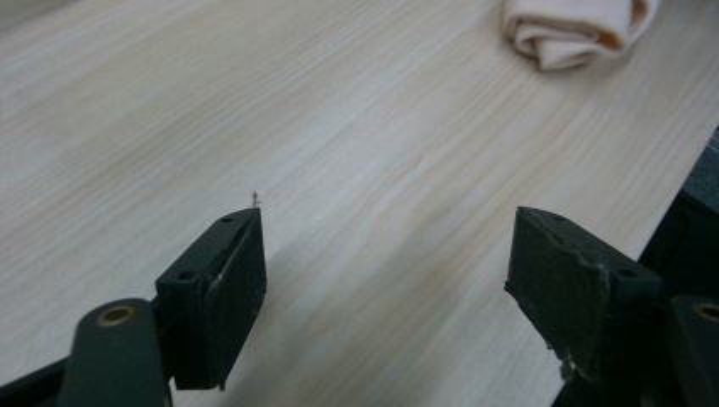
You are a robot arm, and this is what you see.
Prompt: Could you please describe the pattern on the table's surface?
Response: It has a pale wood-grain pattern of fine streaks.

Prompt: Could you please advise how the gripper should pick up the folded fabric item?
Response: Gently pinch its folded layers together and lift.

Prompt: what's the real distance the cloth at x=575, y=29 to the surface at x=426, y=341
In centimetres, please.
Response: 14.4 centimetres.

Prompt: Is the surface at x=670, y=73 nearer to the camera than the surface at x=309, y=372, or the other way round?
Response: The surface at x=309, y=372.

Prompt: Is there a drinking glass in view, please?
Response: No, there isn't.

